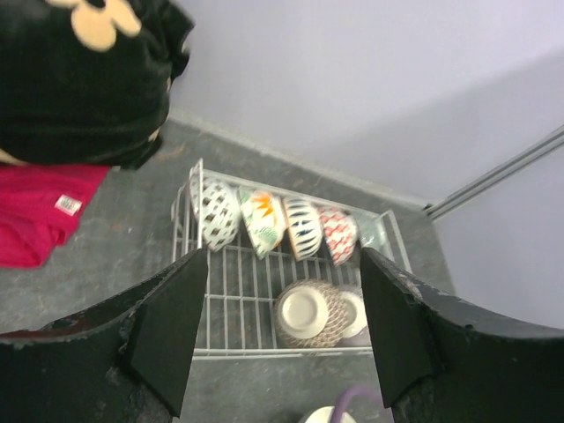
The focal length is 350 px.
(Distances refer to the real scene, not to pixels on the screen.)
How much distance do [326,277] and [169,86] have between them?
1.516 ft

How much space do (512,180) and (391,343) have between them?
3.237 feet

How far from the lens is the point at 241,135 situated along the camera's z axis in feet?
2.445

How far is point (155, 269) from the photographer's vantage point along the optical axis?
519mm

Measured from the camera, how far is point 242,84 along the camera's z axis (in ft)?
2.101

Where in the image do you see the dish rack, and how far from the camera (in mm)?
(238, 291), 575 mm

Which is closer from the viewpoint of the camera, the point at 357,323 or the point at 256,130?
the point at 357,323

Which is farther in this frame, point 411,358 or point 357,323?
point 357,323

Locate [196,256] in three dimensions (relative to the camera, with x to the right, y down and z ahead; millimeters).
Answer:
(-35, 18, 132)

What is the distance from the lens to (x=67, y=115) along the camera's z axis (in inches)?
16.51

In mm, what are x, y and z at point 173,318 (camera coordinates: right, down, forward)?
(-34, 32, 103)

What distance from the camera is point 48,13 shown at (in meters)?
0.374

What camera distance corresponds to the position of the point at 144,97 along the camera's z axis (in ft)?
1.569

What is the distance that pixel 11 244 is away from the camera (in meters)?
0.420

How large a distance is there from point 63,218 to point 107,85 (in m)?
0.188

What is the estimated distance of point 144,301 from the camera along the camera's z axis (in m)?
0.088

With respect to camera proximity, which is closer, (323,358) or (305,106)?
(323,358)

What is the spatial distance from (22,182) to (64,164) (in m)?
0.058
